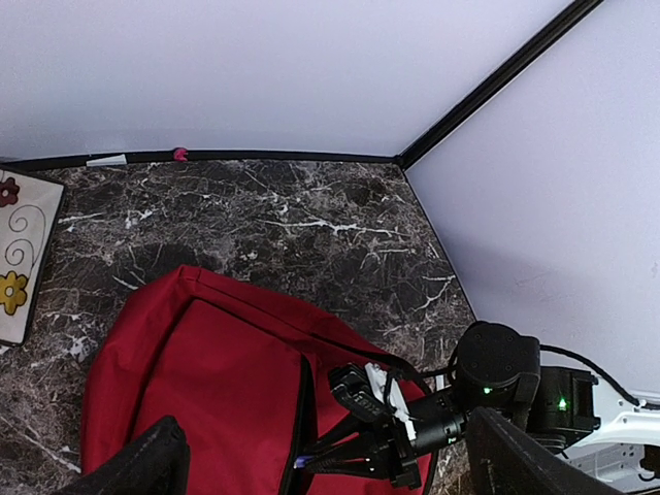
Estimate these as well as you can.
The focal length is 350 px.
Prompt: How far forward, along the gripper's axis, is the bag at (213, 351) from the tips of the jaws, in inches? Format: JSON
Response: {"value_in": 8.5}

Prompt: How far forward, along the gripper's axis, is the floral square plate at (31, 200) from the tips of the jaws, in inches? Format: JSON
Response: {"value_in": 10.2}

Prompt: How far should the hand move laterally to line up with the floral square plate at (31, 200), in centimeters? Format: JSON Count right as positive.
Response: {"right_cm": -35.8}

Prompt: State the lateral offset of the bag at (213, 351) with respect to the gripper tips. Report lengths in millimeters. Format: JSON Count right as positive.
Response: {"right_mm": -117}

